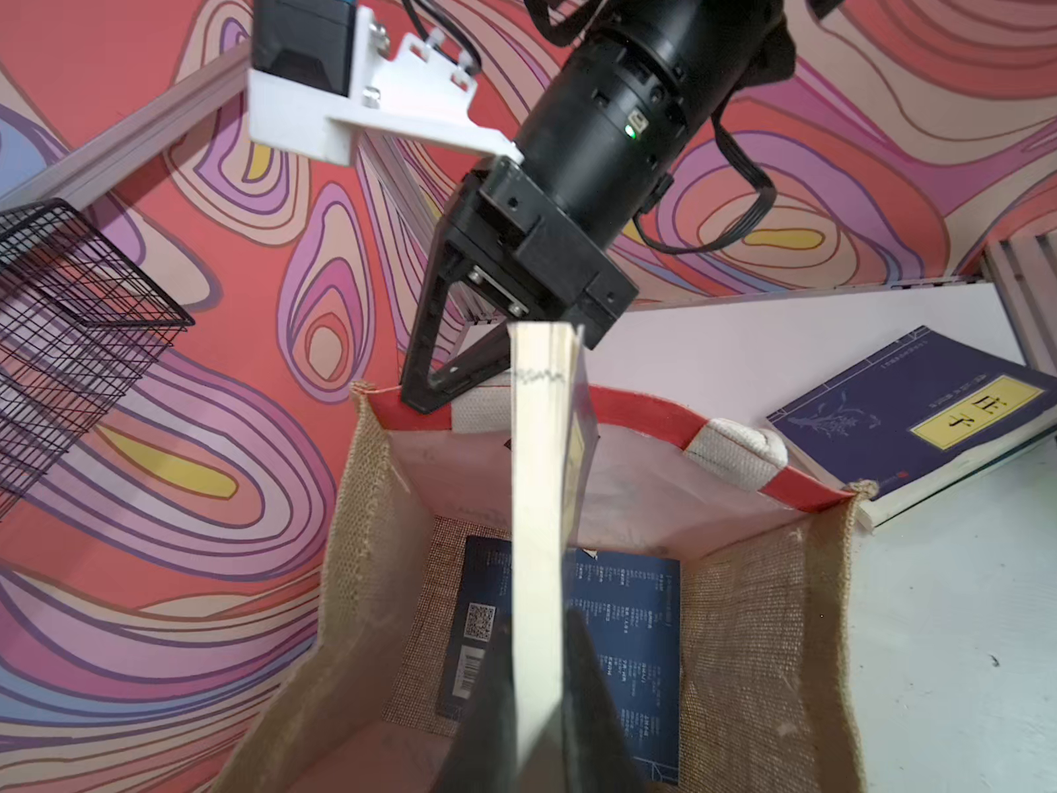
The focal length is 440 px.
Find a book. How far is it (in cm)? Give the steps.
Location: (931, 408)
Endpoints: (890, 344), (962, 478)
Span in the image = √((962 − 890)² + (478 − 344)²) = 152 px
Actual span ≈ 14.2 cm
Depth = focal length × actual span ÷ span in the image = 440 × 14.2 ÷ 152 = 41.1 cm
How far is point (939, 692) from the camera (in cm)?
32.3
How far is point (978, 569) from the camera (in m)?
0.354
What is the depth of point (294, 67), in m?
0.145
